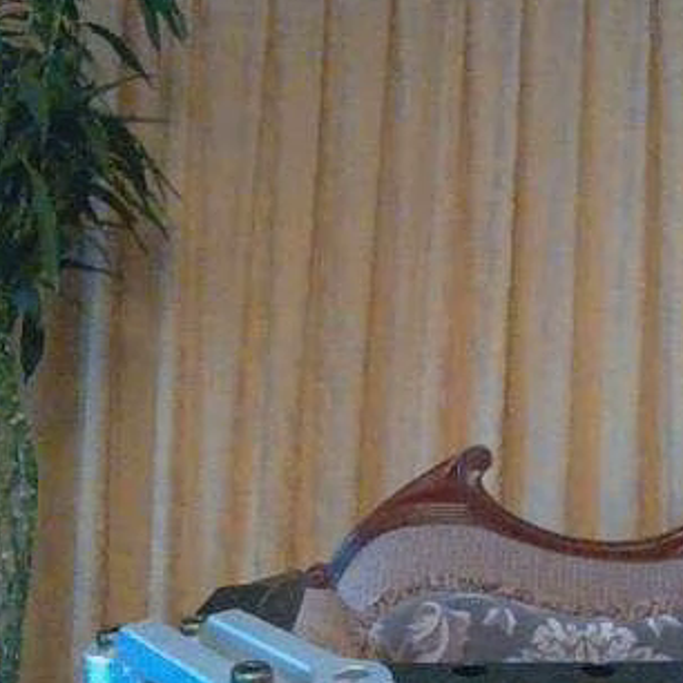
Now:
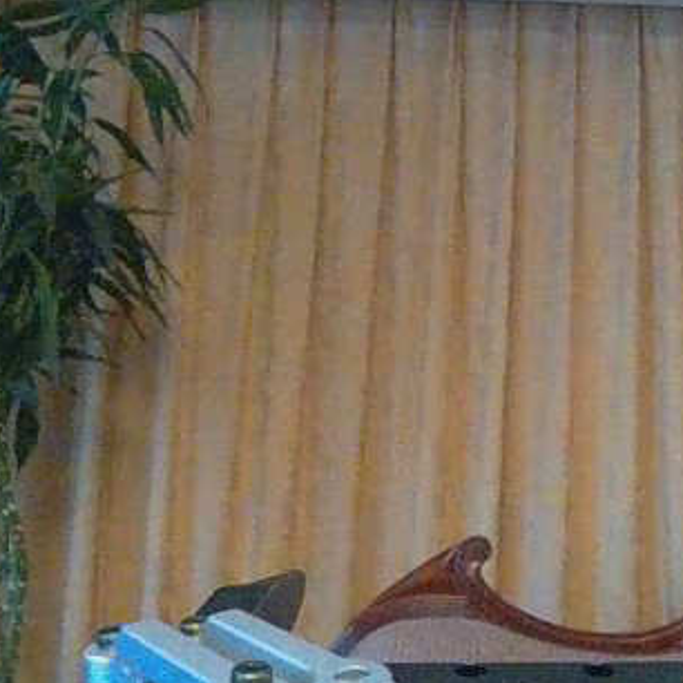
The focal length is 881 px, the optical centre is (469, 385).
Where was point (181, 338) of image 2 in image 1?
[185, 250]
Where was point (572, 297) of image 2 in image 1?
[578, 208]
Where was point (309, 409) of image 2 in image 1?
[313, 321]
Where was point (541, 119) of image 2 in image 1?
[547, 22]
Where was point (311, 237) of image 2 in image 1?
[313, 147]
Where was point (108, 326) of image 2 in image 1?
[109, 237]
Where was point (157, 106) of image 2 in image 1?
[152, 10]
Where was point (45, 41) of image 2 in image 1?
out of view
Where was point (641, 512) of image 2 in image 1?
[644, 424]
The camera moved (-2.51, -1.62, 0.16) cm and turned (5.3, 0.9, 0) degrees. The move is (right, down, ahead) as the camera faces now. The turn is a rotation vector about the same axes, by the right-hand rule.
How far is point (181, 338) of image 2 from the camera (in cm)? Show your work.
Same point in image 1: (185, 250)
Lens distortion: small
Without the rotation = (185, 250) rotated by (-5.3, -0.9, 0) degrees = (173, 332)
Parallax in x = 173 − 181 = -8 px, too small to triangulate
Depth ≈ 234.7 cm
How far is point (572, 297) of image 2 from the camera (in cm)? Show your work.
Same point in image 1: (578, 208)
Lens distortion: small
Without the rotation = (578, 208) rotated by (-5.3, -0.9, 0) degrees = (563, 292)
Parallax in x = 563 − 572 = -9 px, too small to triangulate
Depth ≈ 235.5 cm
